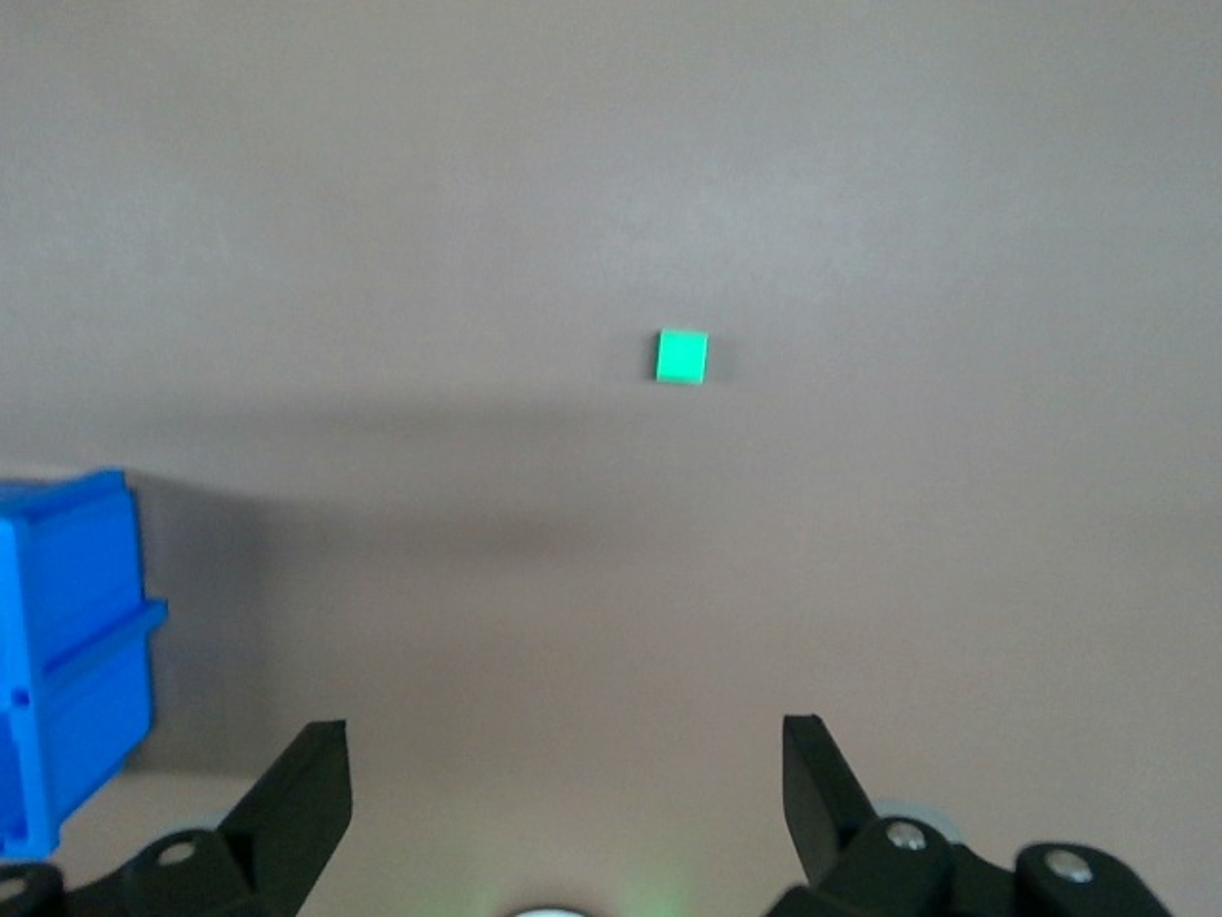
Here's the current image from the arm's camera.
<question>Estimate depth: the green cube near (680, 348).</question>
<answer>around 558 millimetres</answer>
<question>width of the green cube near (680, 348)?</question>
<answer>around 36 millimetres</answer>
